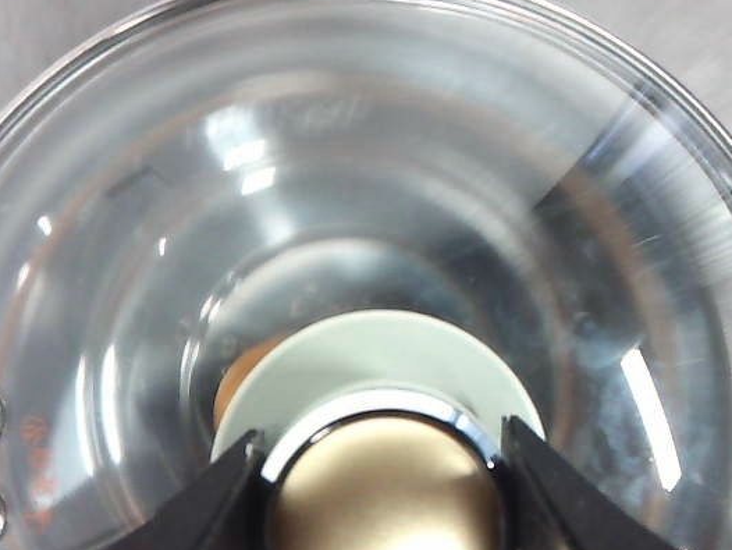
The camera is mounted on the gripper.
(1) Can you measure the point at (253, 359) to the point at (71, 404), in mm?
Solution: Roughly 67 mm.
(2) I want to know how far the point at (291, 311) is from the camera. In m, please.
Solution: Roughly 0.271 m.
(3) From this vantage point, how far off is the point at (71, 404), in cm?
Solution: Roughly 21.5 cm.
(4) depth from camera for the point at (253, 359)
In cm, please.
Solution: Roughly 25.6 cm.
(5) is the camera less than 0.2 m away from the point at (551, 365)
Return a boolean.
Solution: False
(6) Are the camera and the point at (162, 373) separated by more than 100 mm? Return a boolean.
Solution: True
